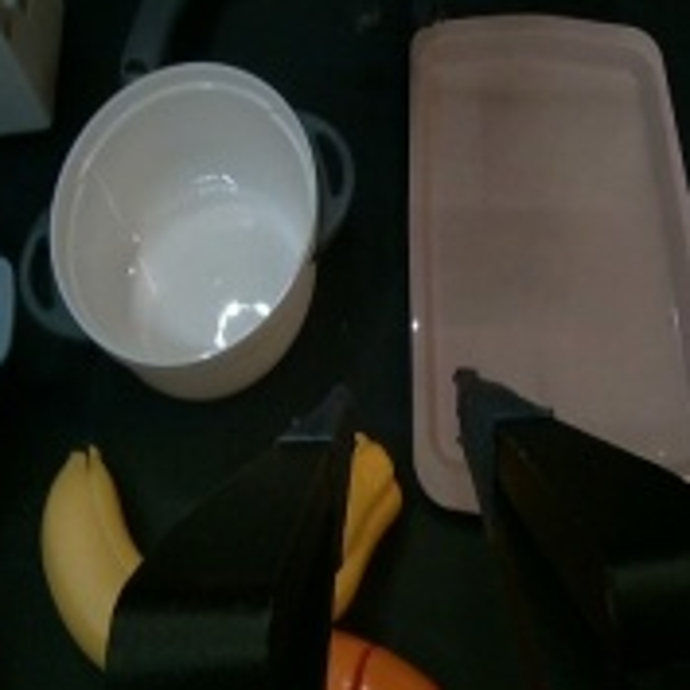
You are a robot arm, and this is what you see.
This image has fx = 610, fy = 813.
estimated depth of the white pot seen at x=185, y=228: 34 centimeters
farthest of the yellow-orange squash seen at x=364, y=516 and the pink tray seen at x=567, y=235: the pink tray
viewer distance to the spot at x=676, y=17: 37 centimeters
3D dist the yellow-orange squash seen at x=364, y=516 to the spot at x=251, y=668: 19 centimeters
the spot at x=278, y=25 depth value: 38 centimeters
sensor-to-spot at x=251, y=668 distance: 7 centimeters
